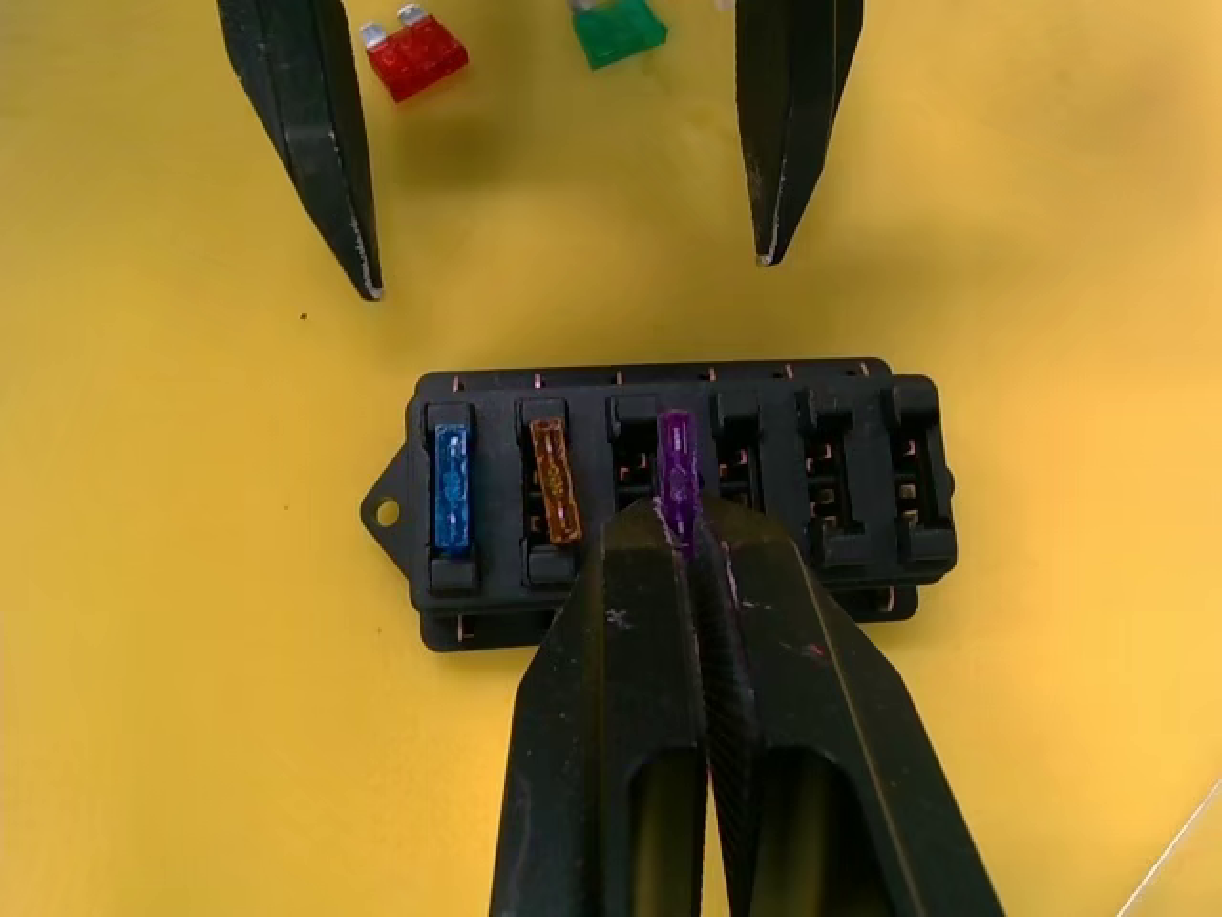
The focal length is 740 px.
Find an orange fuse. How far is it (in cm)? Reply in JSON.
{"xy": [552, 484], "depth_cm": 11.5}
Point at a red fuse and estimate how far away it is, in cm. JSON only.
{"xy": [417, 56], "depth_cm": 15.4}
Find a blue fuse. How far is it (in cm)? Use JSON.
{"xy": [451, 484], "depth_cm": 11.6}
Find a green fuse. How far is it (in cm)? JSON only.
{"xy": [619, 29], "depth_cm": 16.1}
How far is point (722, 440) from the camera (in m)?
0.125
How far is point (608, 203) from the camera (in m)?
0.160
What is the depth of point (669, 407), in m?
0.123
